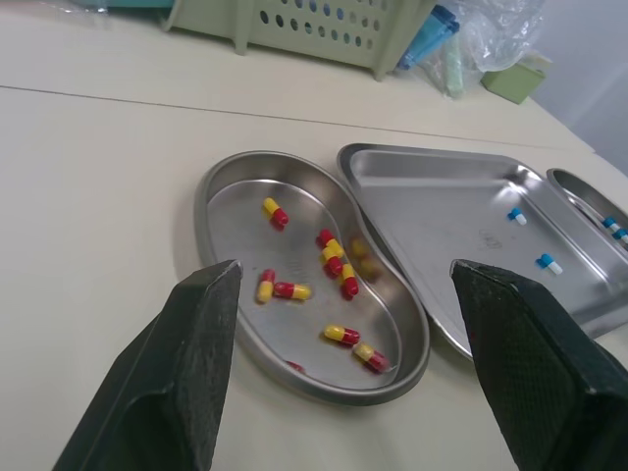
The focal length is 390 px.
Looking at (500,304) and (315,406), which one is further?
(315,406)

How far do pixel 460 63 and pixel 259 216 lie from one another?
510mm

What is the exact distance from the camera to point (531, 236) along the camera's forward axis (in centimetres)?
40.3

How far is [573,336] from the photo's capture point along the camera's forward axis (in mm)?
64

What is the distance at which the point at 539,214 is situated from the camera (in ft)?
1.46

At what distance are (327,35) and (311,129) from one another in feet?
0.55

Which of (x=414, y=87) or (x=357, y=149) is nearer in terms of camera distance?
(x=357, y=149)

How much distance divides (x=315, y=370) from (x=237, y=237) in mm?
93

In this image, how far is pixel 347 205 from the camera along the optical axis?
0.28 metres

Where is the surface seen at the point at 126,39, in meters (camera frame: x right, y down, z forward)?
(-0.184, -0.192, 0.369)

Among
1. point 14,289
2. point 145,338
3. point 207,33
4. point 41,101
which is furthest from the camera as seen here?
point 207,33

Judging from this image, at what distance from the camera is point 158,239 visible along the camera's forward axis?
0.22 metres

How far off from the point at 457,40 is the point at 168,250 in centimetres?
59.3

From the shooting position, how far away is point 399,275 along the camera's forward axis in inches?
9.38

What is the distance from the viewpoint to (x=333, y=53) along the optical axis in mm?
493

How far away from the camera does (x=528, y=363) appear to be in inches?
2.71

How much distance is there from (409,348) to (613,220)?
44.1cm

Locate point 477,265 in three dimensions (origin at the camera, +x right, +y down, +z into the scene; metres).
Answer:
(0.040, 0.007, 0.096)

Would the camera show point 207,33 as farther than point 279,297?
Yes

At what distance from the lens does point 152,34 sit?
39.3cm

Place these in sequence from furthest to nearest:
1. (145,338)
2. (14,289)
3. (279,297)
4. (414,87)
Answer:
(414,87) > (279,297) > (14,289) > (145,338)

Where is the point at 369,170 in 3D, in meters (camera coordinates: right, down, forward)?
(0.049, -0.061, 0.352)

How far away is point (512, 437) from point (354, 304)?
6.63 inches
